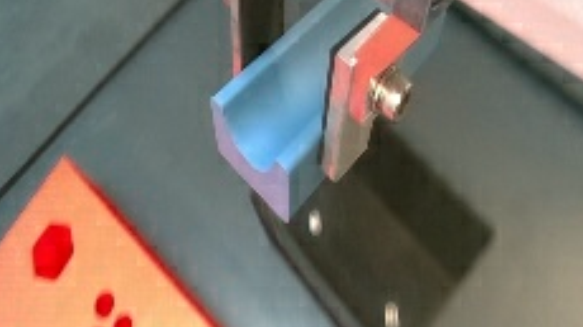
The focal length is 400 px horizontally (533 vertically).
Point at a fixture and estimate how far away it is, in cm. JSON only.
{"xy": [384, 267], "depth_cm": 29.1}
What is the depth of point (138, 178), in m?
0.357
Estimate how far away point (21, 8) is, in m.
0.352
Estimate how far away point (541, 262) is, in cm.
28.0
